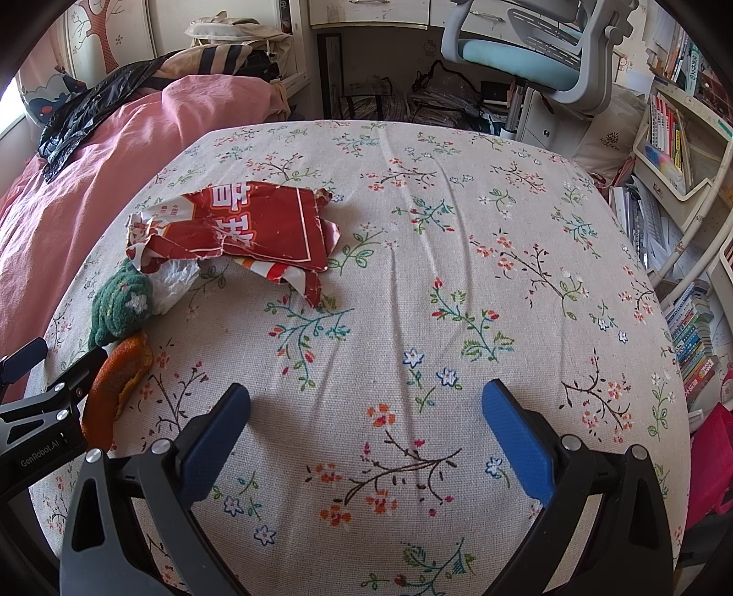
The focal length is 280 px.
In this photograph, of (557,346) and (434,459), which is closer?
(434,459)

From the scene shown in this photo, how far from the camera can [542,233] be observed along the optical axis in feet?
0.570

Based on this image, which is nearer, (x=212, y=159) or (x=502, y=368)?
(x=502, y=368)

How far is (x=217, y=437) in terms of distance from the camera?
7.7 centimetres

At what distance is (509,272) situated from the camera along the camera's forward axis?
0.154 meters

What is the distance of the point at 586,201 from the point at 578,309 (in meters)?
0.151

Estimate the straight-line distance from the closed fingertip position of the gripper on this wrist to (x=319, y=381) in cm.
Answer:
2.4

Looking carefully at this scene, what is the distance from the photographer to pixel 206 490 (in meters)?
0.063

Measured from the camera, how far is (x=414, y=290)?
0.480 ft

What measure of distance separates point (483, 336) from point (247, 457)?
122 mm

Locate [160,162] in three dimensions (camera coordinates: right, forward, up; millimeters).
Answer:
(-263, 255, 191)

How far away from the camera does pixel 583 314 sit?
0.137m

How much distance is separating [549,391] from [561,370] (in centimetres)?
1.5

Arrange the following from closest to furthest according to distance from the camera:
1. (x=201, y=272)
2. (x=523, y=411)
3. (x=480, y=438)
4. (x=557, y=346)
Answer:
(x=523, y=411) < (x=480, y=438) < (x=557, y=346) < (x=201, y=272)

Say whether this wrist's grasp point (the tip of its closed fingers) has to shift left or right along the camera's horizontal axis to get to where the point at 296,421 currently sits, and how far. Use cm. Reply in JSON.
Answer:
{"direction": "left", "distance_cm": 3.0}

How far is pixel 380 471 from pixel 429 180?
0.201 m

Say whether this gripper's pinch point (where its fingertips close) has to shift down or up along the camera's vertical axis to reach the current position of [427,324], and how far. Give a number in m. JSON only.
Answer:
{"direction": "up", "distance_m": 0.030}

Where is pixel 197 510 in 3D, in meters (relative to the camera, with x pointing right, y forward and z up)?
(-0.073, 0.085, -0.086)

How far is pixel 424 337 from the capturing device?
13.2cm

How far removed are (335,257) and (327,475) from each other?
0.371 ft

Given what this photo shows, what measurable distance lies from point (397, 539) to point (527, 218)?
0.217m

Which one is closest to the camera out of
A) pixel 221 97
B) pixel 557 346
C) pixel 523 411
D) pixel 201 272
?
pixel 523 411

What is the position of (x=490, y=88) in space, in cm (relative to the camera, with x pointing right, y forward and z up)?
(61.7, 97.9, 110.9)

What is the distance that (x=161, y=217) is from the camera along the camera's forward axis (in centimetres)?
12.6

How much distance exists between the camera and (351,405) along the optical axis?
0.115 m

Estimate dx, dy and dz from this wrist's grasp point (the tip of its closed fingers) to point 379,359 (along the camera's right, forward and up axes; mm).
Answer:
(5, -3, 15)

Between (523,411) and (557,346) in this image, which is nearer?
(523,411)
